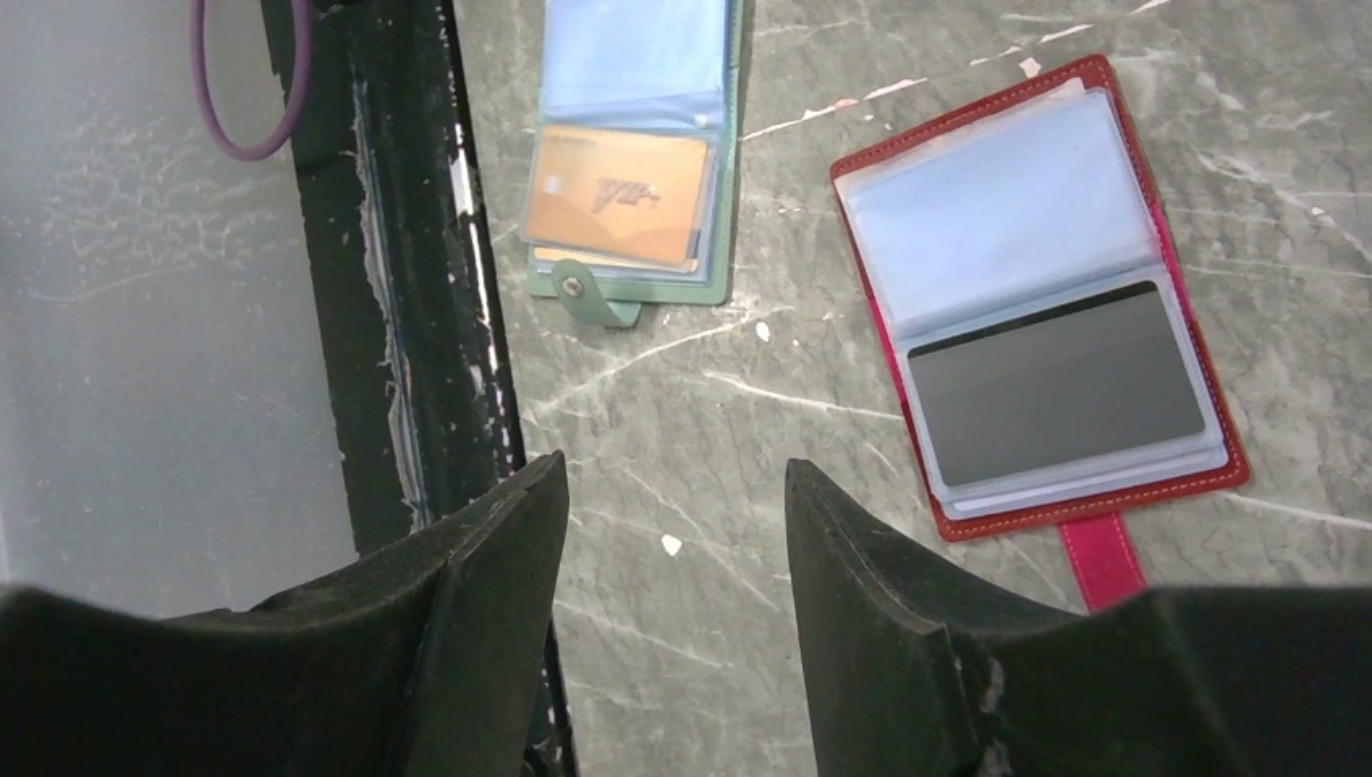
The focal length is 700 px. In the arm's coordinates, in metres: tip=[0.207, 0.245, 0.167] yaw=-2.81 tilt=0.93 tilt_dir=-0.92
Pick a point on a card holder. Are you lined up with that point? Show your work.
Card holder: at (1002, 211)
Going straight down, the gripper lands at: (833, 426)
Error right in the picture ≈ 0.065 m
Error up in the picture ≈ 0.080 m
Picture right, in the arm's axes = (cos(yaw), sin(yaw)) = (cos(-2.81), sin(-2.81)) = (-0.946, -0.326)
Picture up, in the arm's axes = (-sin(yaw), cos(yaw)) = (0.326, -0.946)
Move = error right × picture right + error up × picture up = 0.065 × (-0.946, -0.326) + 0.080 × (0.326, -0.946) = (-0.035, -0.097) m
Target = tip + move = (0.207, 0.245) + (-0.035, -0.097) = (0.172, 0.148) m
Distance to move = √((-0.035)² + (-0.097)²) = 0.103 m
Lined up (within 0.02 m)? 0.103 ≥ 0.02, so no
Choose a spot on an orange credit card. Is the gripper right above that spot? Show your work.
Orange credit card: at (617, 178)
Going straight down, the gripper lands at: (833, 426)
Error right in the picture ≈ -0.096 m
Error up in the picture ≈ 0.110 m
Picture right, in the arm's axes = (cos(yaw), sin(yaw)) = (cos(-2.81), sin(-2.81)) = (-0.946, -0.326)
Picture up, in the arm's axes = (-sin(yaw), cos(yaw)) = (0.326, -0.946)
Move = error right × picture right + error up × picture up = -0.096 × (-0.946, -0.326) + 0.110 × (0.326, -0.946) = (0.127, -0.073) m
Target = tip + move = (0.207, 0.245) + (0.127, -0.073) = (0.334, 0.172) m
Distance to move = √(0.127² + (-0.073)²) = 0.146 m
Lined up (within 0.02 m)? 0.146 ≥ 0.02, so no
